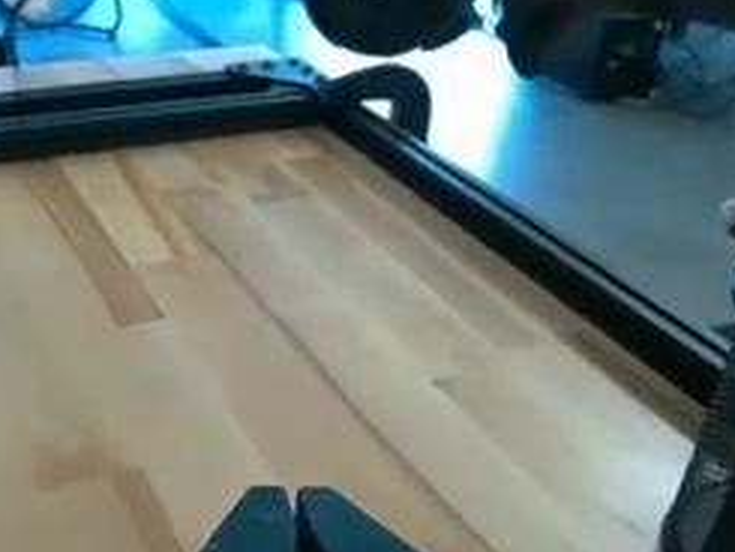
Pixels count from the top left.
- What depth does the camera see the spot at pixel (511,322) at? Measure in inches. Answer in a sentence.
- Seen from the camera, the spot at pixel (511,322) lies at a depth of 18 inches.
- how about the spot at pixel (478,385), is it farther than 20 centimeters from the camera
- Yes
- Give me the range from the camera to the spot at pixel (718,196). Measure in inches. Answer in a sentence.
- The camera is separated from the spot at pixel (718,196) by 112 inches.
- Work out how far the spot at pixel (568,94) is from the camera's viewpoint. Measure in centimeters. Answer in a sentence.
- The camera is separated from the spot at pixel (568,94) by 352 centimeters.
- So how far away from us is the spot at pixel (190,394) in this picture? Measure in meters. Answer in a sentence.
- The spot at pixel (190,394) lies at roughly 0.39 meters from the camera.
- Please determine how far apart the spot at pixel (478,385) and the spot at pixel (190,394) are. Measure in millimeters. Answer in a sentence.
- The direct distance between the spot at pixel (478,385) and the spot at pixel (190,394) works out to 120 millimeters.
